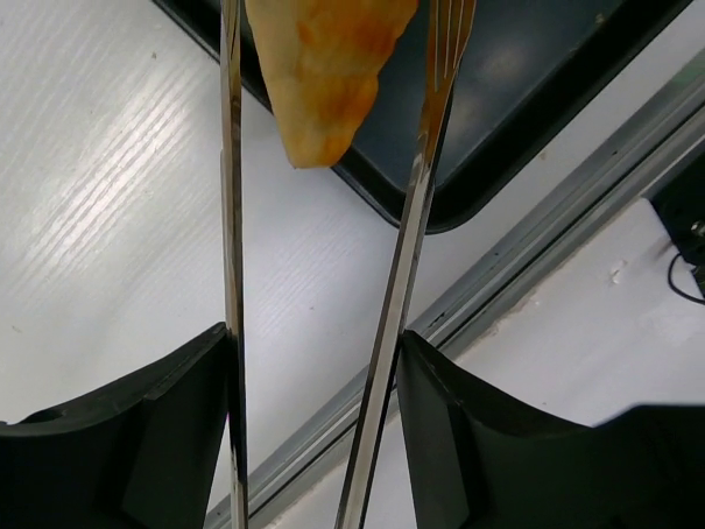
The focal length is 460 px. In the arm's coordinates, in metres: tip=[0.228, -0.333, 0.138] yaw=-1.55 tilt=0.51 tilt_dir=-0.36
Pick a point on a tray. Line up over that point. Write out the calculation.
Tray: pixel (540, 57)
Going straight down, the gripper lands at: (279, 228)
Offset right in the image ≈ 0.144 m
Offset up in the image ≈ 0.090 m
Image right, in the arm's axes = (cos(yaw), sin(yaw)) = (cos(-1.55), sin(-1.55)) = (0.021, -1.000)
Image up, in the arm's axes = (-sin(yaw), cos(yaw)) = (1.000, 0.021)
Move = offset right * image right + offset up * image up = 0.144 * (0.021, -1.000) + 0.090 * (1.000, 0.021) = (0.093, -0.142) m
New position = tip + move = (0.228, -0.333) + (0.093, -0.142) = (0.321, -0.475) m
Distance to move = sqrt(0.093^2 + (-0.142)^2) = 0.170 m
Lined up before the move (within 0.02 m)? 0.170 >= 0.02, so no
